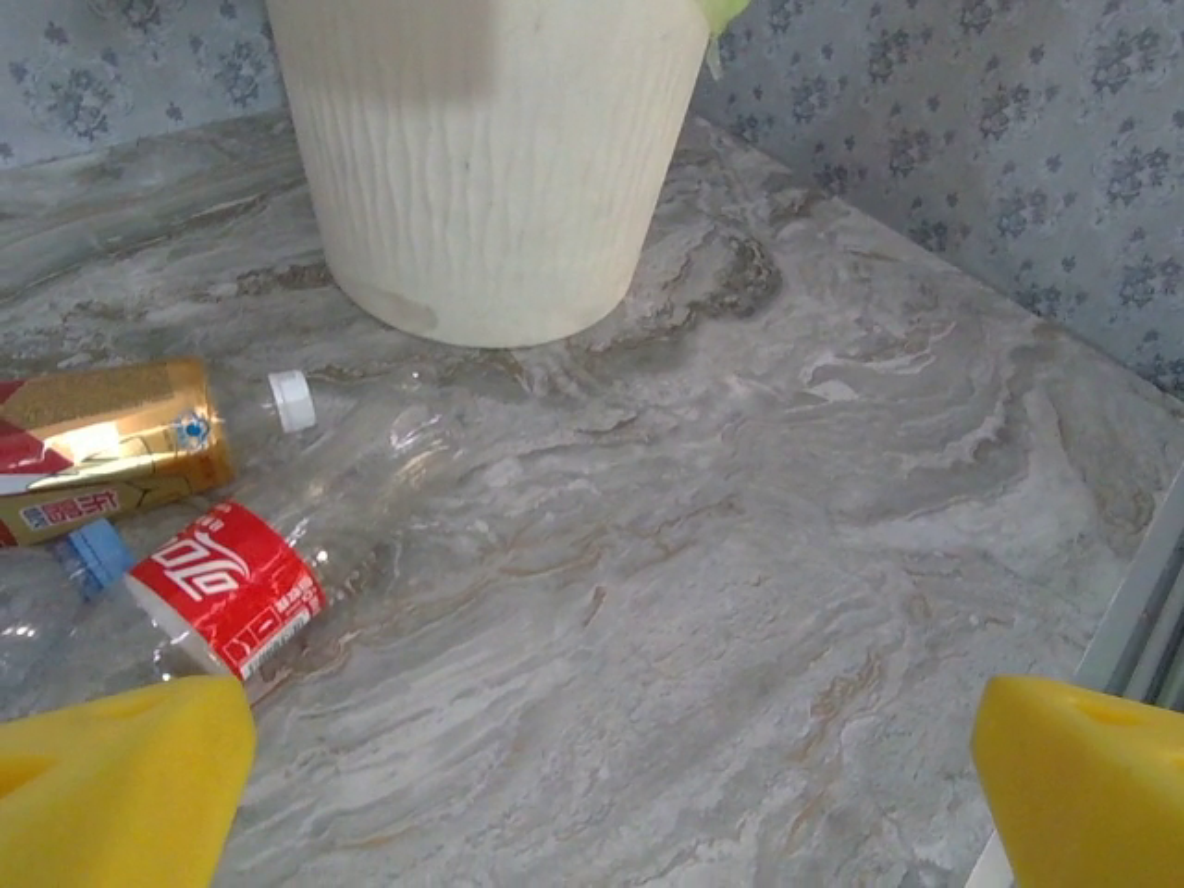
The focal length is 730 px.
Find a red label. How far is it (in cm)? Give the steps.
Position in the image: (228, 572)
Edge pixels: (181, 531), (289, 638)
Span in pixels = sqrt((289 - 181)**2 + (638 - 531)**2) = 152 px
Physical span ~ 5.9 cm
Distance from the camera = focal length * physical span / span in pixels = 730 * 5.9 / 152 = 28.3 cm
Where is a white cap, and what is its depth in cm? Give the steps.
Position in the image: (289, 387)
Edge pixels: (284, 372), (302, 430)
Span in pixels = sqrt((302 - 284)**2 + (430 - 372)**2) = 61 px
Physical span ~ 3.0 cm
Distance from the camera = focal length * physical span / span in pixels = 730 * 3.0 / 61 = 35.9 cm
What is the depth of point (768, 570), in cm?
38.8
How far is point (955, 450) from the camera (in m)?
0.47
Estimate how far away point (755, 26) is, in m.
0.73
